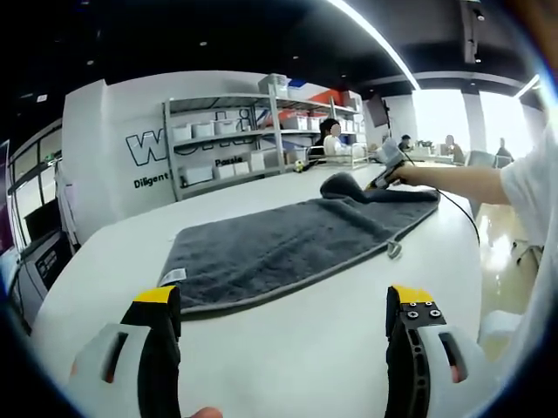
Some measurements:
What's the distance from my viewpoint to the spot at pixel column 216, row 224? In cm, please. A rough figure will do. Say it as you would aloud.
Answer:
forty-seven centimetres
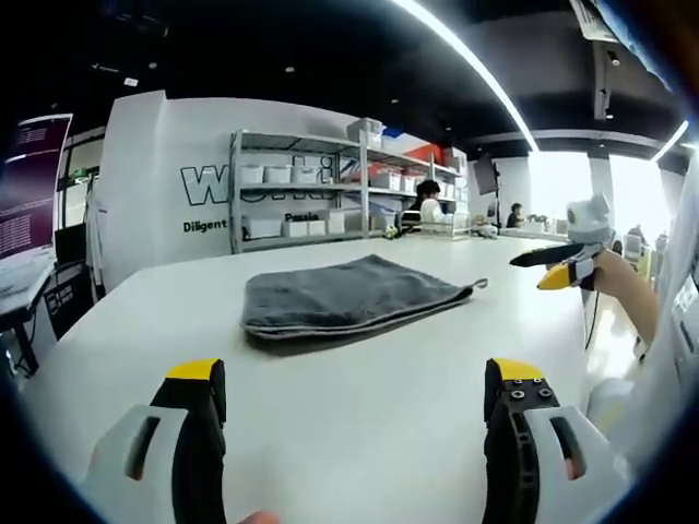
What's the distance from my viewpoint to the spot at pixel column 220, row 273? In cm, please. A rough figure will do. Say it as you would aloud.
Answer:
sixty centimetres
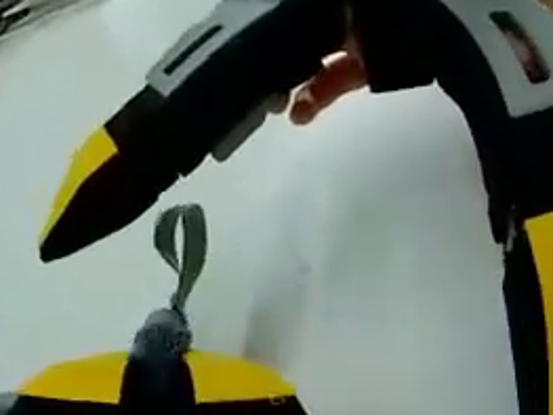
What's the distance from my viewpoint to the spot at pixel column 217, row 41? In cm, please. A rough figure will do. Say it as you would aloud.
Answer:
fourteen centimetres
